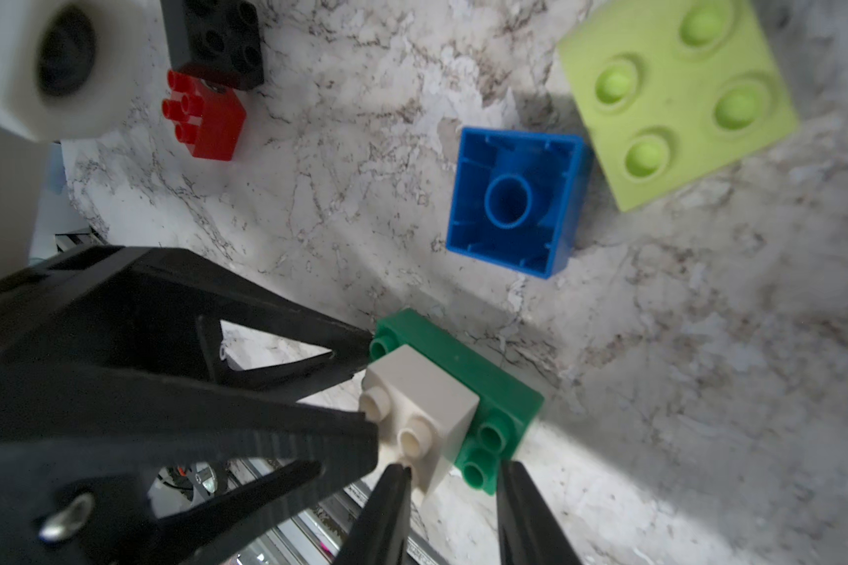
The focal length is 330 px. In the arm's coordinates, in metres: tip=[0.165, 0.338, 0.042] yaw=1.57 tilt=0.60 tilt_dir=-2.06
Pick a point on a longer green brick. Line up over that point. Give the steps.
Longer green brick: pixel (488, 370)
Where the gripper would land: (447, 485)
Error right in the picture ≈ -0.001 m
Error up in the picture ≈ 0.022 m
Picture right, in the arm's axes = (cos(yaw), sin(yaw)) = (cos(1.57), sin(1.57)) = (0.001, 1.000)
Picture up, in the arm's axes = (-sin(yaw), cos(yaw)) = (-1.000, 0.001)
Move = error right × picture right + error up × picture up = -0.001 × (0.001, 1.000) + 0.022 × (-1.000, 0.001) = (-0.022, -0.001) m
Goal = tip + move = (0.165, 0.338) + (-0.022, -0.001) = (0.143, 0.337) m
Distance to move = √((-0.022)² + (-0.001)²) = 0.022 m
Already lined up (within 0.02 m)? 0.022 ≥ 0.02, so no
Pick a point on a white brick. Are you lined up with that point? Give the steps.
White brick: pixel (421, 396)
Where the gripper would land: (447, 485)
Error right in the picture ≈ -0.009 m
Error up in the picture ≈ 0.023 m
Picture right, in the arm's axes = (cos(yaw), sin(yaw)) = (cos(1.57), sin(1.57)) = (0.001, 1.000)
Picture up, in the arm's axes = (-sin(yaw), cos(yaw)) = (-1.000, 0.001)
Move = error right × picture right + error up × picture up = -0.009 × (0.001, 1.000) + 0.023 × (-1.000, 0.001) = (-0.023, -0.009) m
Goal = tip + move = (0.165, 0.338) + (-0.023, -0.009) = (0.142, 0.329) m
Distance to move = √((-0.023)² + (-0.009)²) = 0.025 m
Lined up (within 0.02 m)? 0.025 ≥ 0.02, so no
